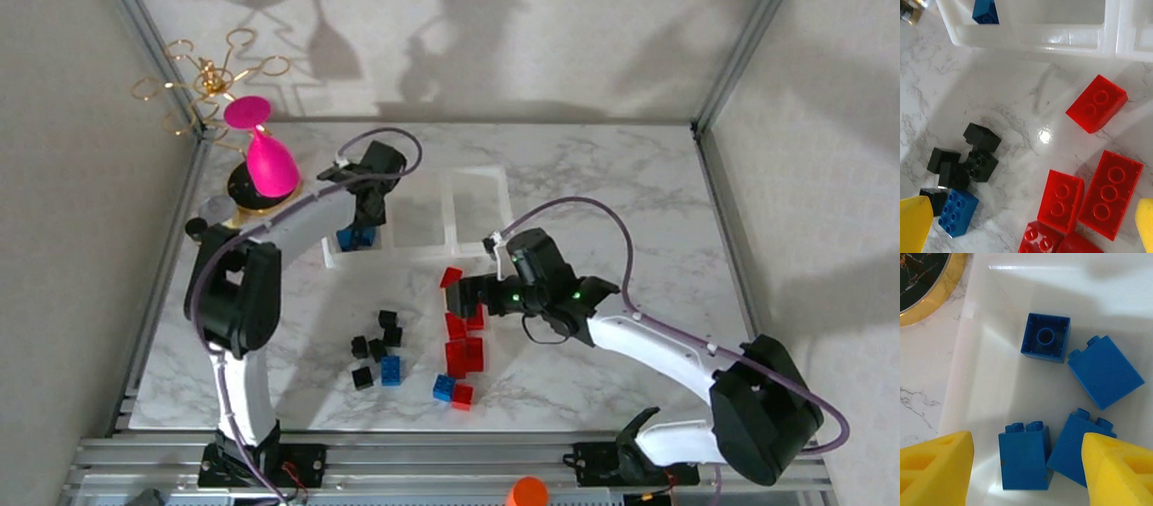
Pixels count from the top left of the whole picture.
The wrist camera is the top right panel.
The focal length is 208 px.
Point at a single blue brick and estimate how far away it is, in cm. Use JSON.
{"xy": [958, 212], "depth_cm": 24.3}
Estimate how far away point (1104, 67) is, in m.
0.214
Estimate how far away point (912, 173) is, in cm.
33.8
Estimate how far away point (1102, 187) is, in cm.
16.9
